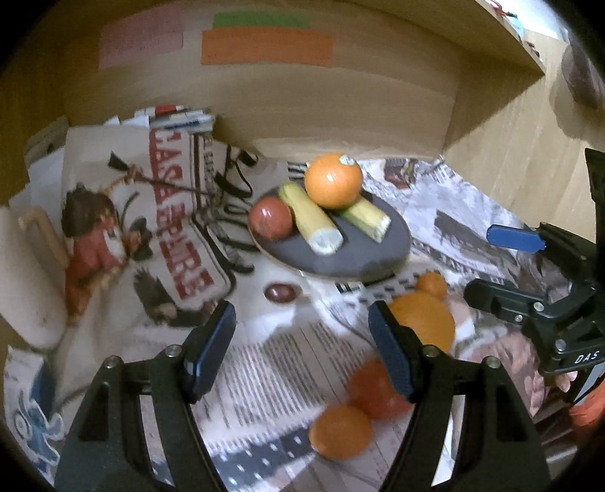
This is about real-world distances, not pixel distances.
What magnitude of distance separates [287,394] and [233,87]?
38.4 cm

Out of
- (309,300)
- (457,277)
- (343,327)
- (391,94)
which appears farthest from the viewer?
(391,94)

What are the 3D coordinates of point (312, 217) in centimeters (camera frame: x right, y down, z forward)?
(1.0, -2.7, 23.9)

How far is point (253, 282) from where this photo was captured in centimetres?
21.7

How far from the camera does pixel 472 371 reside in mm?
59

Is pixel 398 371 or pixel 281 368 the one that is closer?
pixel 398 371

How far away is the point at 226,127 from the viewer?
12.76 inches

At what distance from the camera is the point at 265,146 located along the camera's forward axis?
36.7 cm

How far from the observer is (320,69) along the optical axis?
297 mm

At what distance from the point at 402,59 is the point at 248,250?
0.430m

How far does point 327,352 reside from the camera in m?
0.166

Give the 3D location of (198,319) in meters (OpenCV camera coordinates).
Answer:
(-0.090, 0.065, 0.178)

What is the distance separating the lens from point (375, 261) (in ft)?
0.784

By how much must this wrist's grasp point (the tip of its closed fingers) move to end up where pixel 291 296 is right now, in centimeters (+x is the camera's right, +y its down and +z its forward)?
(-0.9, 1.1, 6.5)

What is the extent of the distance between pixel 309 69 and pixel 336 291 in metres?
0.333

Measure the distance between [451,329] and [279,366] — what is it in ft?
0.431

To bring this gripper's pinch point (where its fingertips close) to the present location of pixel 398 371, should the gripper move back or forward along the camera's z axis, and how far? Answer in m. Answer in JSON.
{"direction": "back", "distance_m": 0.059}

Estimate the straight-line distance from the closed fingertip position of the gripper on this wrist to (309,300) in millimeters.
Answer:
79

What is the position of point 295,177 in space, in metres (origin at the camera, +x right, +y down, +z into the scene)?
(-0.013, -0.114, 0.389)

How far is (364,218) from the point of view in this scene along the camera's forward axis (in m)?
0.258

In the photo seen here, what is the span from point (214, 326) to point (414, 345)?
3.15 inches

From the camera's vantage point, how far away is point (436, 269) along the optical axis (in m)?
0.246

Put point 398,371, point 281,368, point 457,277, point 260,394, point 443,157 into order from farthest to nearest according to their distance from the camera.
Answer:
point 443,157 → point 457,277 → point 281,368 → point 260,394 → point 398,371

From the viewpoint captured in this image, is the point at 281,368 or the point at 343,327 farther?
the point at 343,327

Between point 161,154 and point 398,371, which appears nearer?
point 398,371

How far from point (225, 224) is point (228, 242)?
3.1 cm

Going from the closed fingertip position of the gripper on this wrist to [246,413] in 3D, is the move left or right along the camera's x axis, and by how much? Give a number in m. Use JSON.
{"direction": "left", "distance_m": 0.036}
